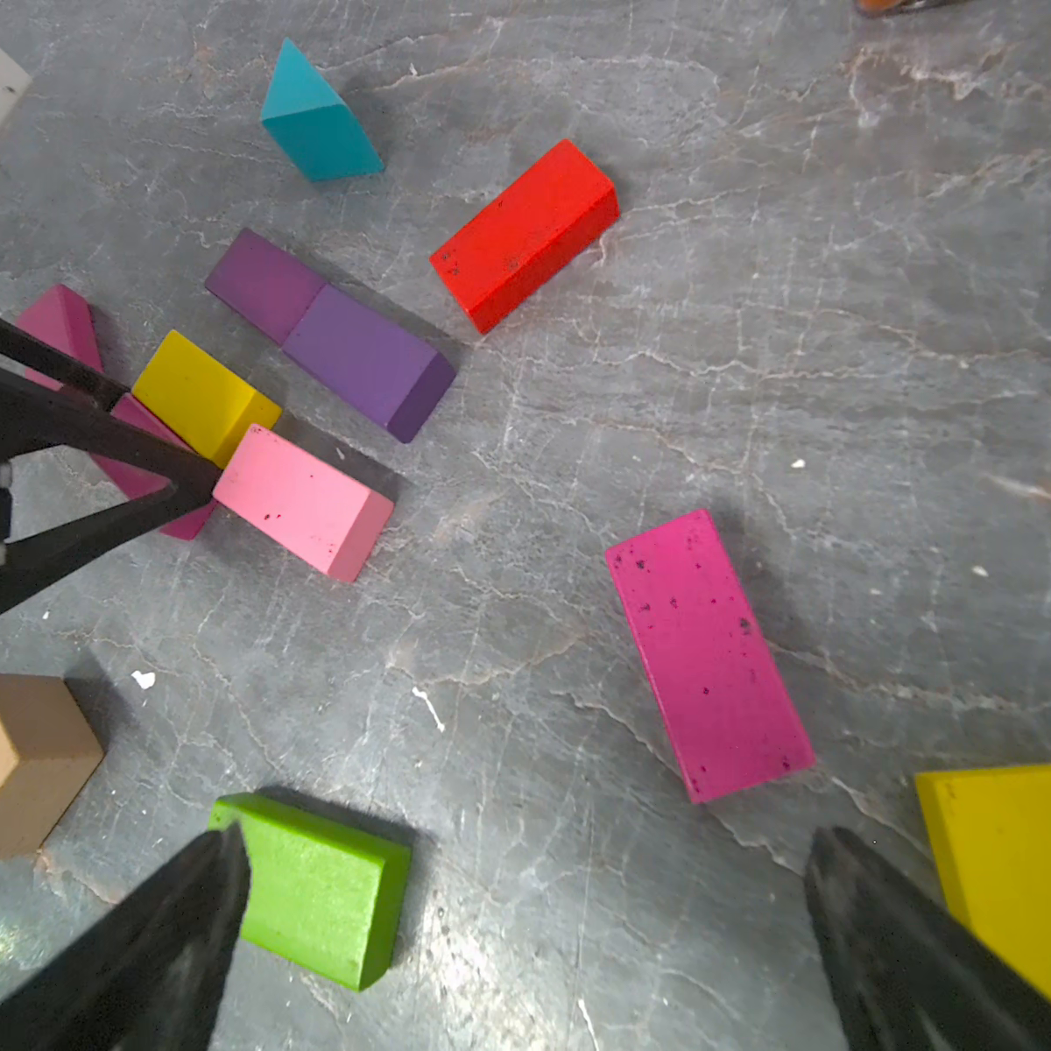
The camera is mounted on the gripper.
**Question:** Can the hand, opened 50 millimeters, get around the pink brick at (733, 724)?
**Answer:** yes

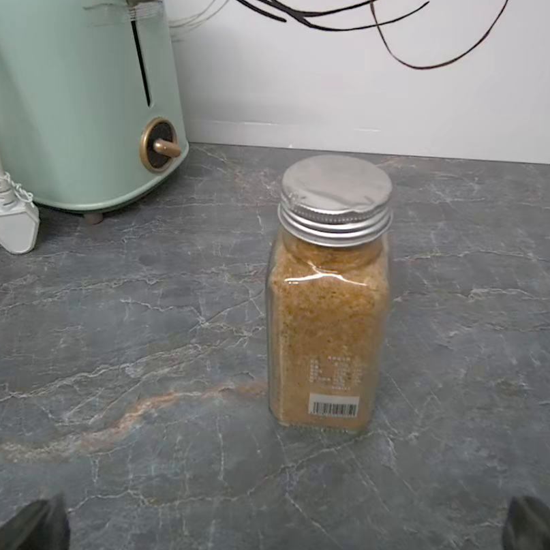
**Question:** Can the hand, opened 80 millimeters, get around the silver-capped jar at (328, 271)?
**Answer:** yes

